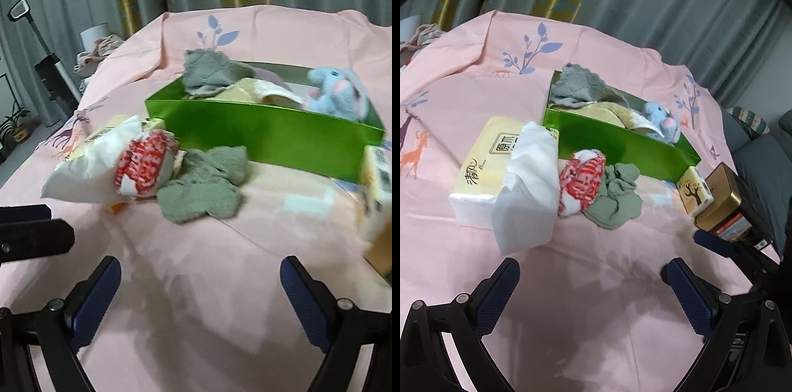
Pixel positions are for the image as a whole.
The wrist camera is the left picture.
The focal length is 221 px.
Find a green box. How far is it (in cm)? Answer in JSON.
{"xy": [260, 133], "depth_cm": 21.2}
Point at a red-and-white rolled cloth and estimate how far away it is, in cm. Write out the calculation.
Location: (145, 165)
Edge pixels: (136, 198), (155, 128)
Apparent span = sqrt((155 - 136)^2 + (198 - 128)^2) = 73 px
Physical span ≈ 6.7 cm
Distance from the camera = focal length * physical span / apparent span = 221 * 6.7 / 73 = 20.3 cm
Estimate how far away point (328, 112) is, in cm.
23.4
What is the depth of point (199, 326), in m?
0.129
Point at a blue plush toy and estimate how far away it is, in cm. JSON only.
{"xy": [336, 93], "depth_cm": 20.5}
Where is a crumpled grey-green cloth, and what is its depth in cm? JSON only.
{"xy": [202, 190], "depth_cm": 18.8}
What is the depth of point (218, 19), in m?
0.450
